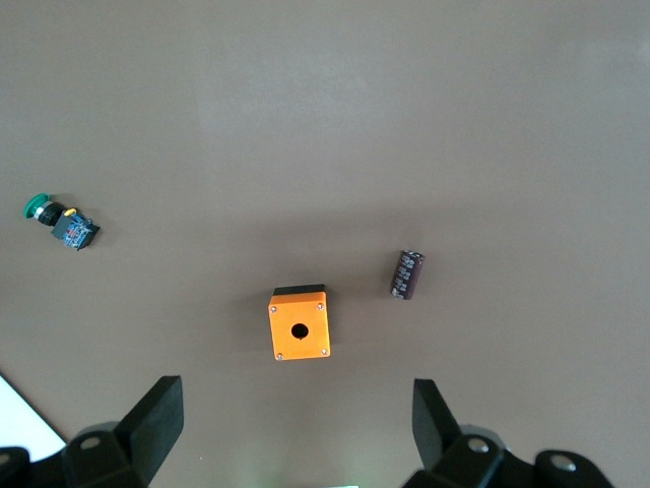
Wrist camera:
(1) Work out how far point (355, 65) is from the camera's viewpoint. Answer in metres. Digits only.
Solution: 0.480
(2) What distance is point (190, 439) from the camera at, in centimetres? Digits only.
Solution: 61.3
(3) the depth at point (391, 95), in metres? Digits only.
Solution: 0.489
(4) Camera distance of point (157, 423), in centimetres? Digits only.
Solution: 12.8
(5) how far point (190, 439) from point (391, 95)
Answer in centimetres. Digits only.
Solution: 58.7
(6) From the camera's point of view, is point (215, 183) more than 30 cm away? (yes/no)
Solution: Yes
